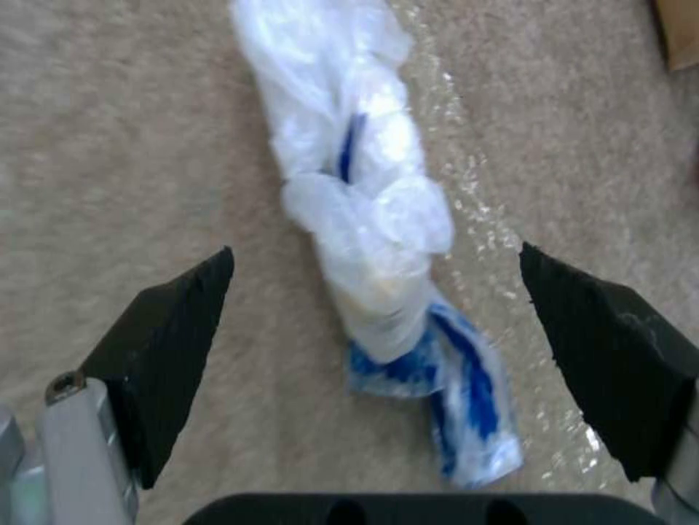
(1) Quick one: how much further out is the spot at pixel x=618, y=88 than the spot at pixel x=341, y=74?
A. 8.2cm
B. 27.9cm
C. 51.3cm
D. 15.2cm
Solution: A. 8.2cm
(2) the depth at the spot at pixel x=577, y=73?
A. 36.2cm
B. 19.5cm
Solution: B. 19.5cm
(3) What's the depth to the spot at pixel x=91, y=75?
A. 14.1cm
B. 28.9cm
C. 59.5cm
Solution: A. 14.1cm
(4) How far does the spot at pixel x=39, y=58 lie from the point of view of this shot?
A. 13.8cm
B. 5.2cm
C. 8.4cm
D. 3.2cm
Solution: A. 13.8cm
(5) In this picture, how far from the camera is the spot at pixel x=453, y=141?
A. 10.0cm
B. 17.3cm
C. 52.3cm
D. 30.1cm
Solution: B. 17.3cm
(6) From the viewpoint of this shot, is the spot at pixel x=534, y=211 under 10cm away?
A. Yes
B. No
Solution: B. No
